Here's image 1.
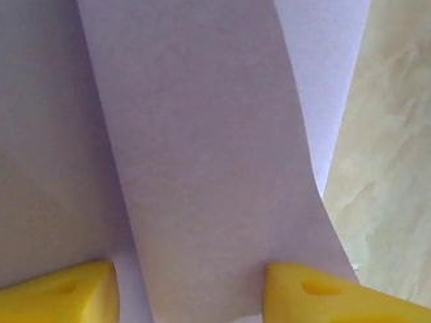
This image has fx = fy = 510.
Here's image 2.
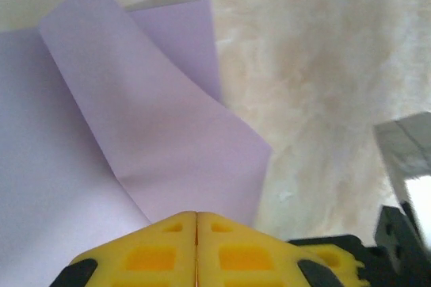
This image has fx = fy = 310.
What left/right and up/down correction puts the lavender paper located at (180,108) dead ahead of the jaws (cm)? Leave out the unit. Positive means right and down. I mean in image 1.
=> (-0.1, -3.8)
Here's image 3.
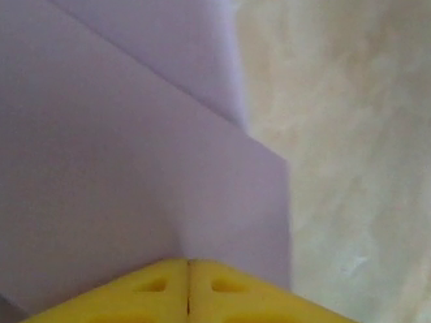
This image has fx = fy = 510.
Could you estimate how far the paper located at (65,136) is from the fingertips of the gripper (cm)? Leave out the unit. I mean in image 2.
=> 4.9
